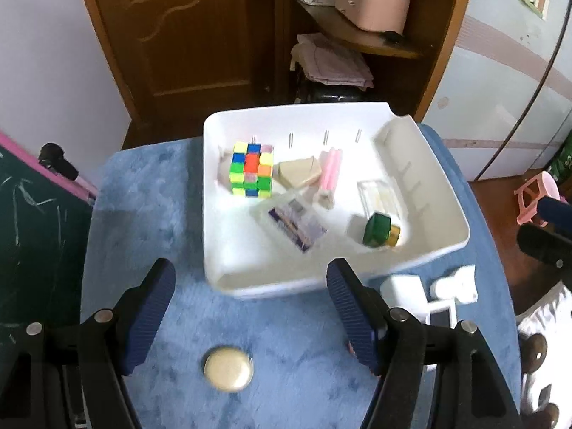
### Is the gripper opening of 5 inches wide enough to fit around the colour cube @ column 251, row 161?
[A] Yes [B] No
A

### With respect to the colour cube @ column 251, row 161, does the white tray @ column 248, row 262 appear down or up in the frame?
[A] up [B] down
B

### In comparison to the colour cube @ column 251, row 161, how is the blue cloth @ column 303, row 406 placed relative to the camera: closer or farther?
[A] closer [B] farther
A

